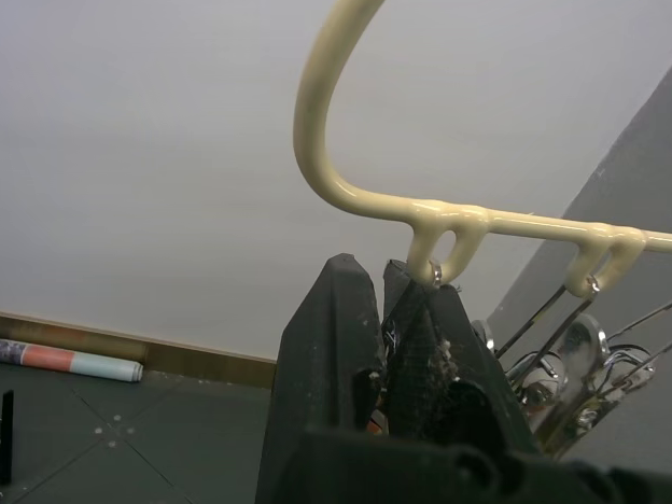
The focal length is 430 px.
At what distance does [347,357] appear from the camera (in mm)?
64

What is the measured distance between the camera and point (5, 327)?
844 millimetres

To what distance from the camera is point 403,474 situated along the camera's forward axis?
0.151 feet

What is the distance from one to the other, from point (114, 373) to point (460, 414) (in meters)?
1.001

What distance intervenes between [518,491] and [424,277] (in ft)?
0.133

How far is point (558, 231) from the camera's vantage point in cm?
8.6

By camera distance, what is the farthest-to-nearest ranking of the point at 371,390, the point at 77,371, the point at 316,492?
the point at 77,371 → the point at 371,390 → the point at 316,492

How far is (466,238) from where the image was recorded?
7.8cm

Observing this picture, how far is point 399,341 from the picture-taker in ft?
0.259

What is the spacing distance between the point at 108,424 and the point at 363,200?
3.260ft

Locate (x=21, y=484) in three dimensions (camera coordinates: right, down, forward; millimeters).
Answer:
(-578, 426, 770)

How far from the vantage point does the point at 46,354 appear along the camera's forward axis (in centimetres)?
87.4

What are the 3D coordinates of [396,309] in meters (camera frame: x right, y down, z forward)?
(0.012, 0.011, 0.082)

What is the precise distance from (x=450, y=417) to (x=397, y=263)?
0.033m

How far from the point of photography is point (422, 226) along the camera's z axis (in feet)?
0.248

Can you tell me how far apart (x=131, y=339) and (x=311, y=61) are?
0.964 metres

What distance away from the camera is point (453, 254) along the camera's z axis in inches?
3.20

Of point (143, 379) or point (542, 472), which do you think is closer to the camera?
point (542, 472)

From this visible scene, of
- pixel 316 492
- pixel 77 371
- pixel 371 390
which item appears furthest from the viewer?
pixel 77 371

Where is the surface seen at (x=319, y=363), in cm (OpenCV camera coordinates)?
(-0.3, 1.7, 6.3)

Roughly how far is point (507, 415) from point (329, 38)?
60 mm

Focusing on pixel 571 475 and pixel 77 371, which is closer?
pixel 571 475

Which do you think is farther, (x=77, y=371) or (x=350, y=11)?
(x=77, y=371)
